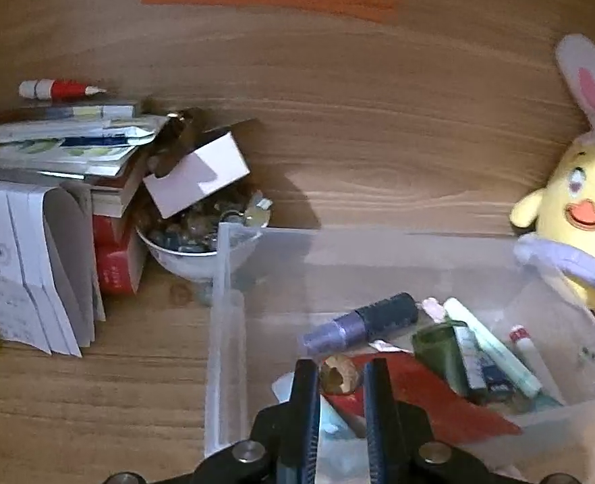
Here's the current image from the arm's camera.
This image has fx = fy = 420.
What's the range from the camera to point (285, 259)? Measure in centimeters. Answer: approx. 29 centimeters
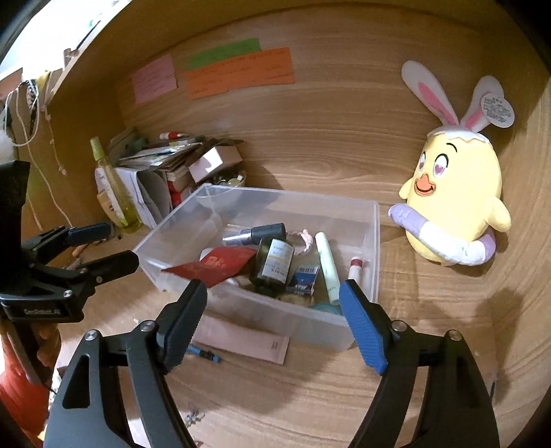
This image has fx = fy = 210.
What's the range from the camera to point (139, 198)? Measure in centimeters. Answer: approx. 33 centimeters
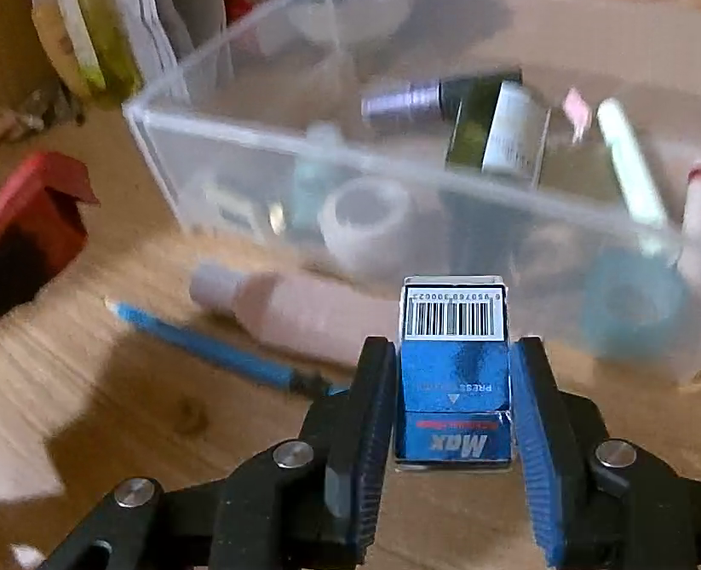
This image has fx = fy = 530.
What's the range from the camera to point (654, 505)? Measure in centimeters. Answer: approx. 6 centimeters
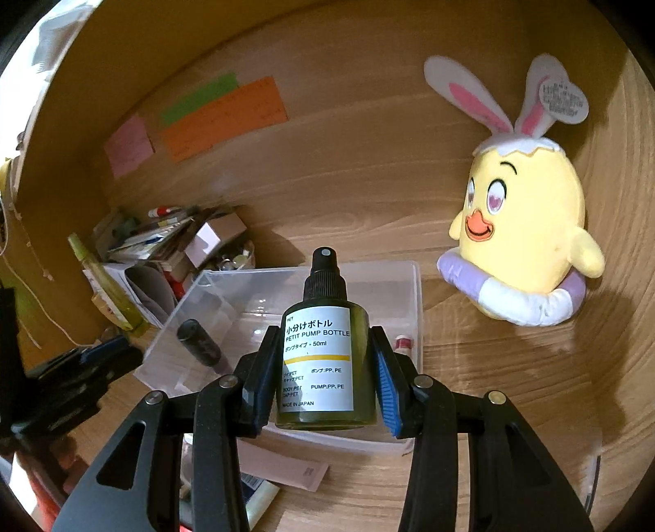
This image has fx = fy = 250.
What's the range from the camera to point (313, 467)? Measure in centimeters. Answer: approx. 16 centimeters
